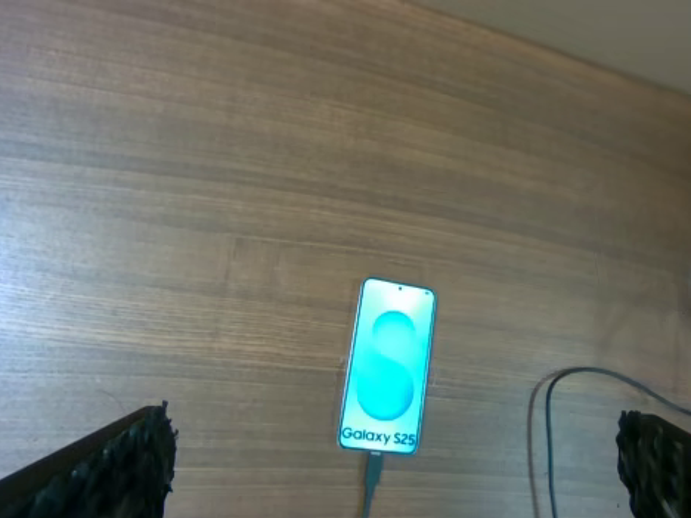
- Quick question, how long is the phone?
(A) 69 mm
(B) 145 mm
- (B)
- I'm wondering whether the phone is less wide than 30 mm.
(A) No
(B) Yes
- (A)
